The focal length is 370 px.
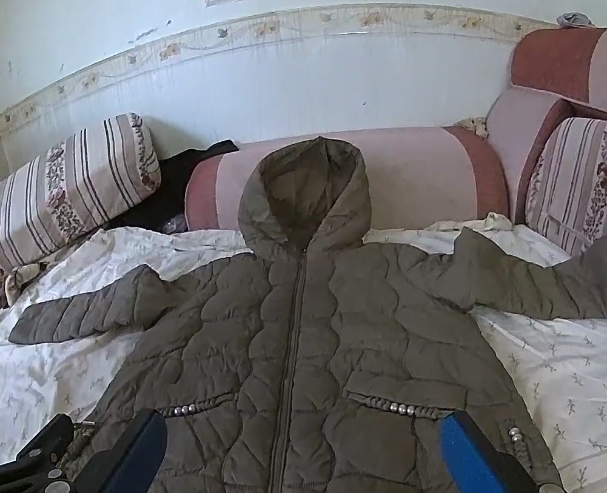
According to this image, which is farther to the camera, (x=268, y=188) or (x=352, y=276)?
(x=268, y=188)

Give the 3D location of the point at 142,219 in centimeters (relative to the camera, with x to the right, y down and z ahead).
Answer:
(-44.1, -8.7, 95.6)

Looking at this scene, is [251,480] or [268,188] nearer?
[251,480]

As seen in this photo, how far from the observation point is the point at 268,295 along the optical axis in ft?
2.079

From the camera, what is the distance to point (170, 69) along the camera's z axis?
102.7 cm

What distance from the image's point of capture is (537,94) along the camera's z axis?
0.807 meters

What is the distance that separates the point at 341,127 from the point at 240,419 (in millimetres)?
927

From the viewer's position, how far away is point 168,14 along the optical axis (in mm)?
950

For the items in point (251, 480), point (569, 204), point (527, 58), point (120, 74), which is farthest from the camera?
point (120, 74)

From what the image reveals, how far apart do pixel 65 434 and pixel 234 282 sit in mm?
521

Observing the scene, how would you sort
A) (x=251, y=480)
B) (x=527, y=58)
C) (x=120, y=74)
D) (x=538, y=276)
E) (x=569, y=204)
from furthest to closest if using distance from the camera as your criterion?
1. (x=120, y=74)
2. (x=527, y=58)
3. (x=569, y=204)
4. (x=538, y=276)
5. (x=251, y=480)

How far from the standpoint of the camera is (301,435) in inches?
13.87

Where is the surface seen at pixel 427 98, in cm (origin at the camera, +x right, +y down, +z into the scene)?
(37.4, -46.6, 103.7)

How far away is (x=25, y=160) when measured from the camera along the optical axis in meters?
1.137

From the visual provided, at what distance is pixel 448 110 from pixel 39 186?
3.998 feet

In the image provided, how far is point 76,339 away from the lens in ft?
1.929

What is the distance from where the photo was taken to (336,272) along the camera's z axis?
67.8 cm

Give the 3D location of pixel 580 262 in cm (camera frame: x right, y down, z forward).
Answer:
(52.3, 0.6, 56.5)

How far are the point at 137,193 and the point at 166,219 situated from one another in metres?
0.113

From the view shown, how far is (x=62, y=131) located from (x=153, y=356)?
106.6cm

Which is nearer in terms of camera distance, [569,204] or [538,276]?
[538,276]

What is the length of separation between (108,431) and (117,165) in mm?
702

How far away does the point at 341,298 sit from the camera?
1.986 feet
